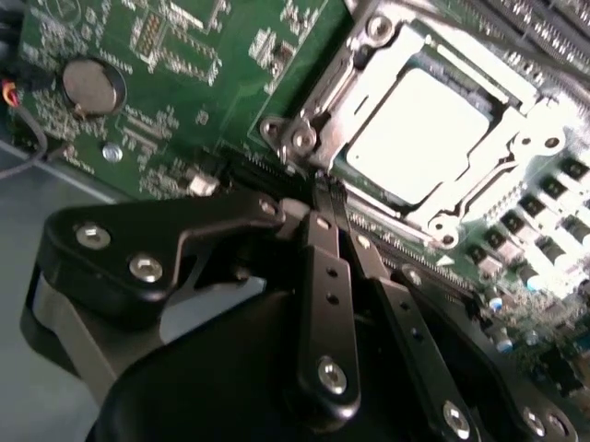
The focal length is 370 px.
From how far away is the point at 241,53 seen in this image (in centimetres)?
13.2

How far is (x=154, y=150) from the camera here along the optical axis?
0.154 meters

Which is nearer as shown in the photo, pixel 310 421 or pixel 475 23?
pixel 310 421

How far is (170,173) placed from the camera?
6.27 inches

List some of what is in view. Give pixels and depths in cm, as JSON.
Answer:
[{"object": "coin battery", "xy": [92, 85], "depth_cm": 13.6}, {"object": "silvery cpu cover", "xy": [364, 68], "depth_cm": 12.6}]

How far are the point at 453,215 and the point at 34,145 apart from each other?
0.177 meters

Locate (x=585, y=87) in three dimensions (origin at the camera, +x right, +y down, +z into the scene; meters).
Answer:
(0.104, -0.047, 0.129)

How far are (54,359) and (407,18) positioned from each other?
139mm

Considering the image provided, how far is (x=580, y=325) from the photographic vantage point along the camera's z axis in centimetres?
19.0

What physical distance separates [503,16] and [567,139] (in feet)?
0.184

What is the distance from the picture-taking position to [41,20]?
13.1 cm

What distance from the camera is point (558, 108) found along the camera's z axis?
0.437 feet

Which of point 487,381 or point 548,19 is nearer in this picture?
point 487,381

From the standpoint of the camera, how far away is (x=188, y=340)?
66mm

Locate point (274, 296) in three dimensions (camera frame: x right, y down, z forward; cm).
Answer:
(-0.5, 1.9, 8.7)

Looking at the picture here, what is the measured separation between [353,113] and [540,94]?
68 mm

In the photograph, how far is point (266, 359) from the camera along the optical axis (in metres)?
0.069

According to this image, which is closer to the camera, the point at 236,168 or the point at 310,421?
the point at 310,421
